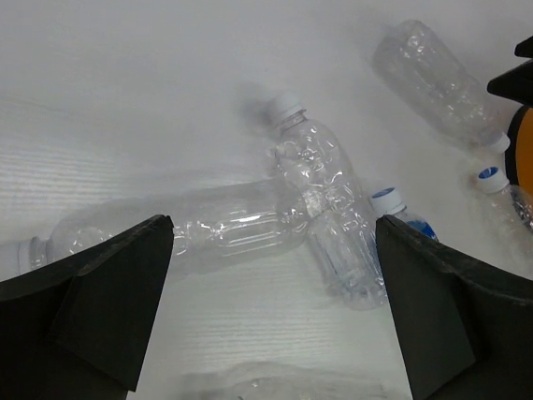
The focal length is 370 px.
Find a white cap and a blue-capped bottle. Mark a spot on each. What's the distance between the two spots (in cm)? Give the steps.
White cap: at (493, 180), depth ≈ 44.9 cm
Blue-capped bottle: at (386, 202), depth ≈ 36.2 cm
Difference in the image plane ≈ 15.7 cm
Depth difference = 44.9 − 36.2 = 8.7 cm
Straight-line distance = √(difference in the image plane² + depth difference²) = √(15.7² + 8.7²) = 17.9 cm
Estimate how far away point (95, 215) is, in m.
0.273
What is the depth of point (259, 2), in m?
0.362
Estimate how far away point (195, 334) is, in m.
0.299
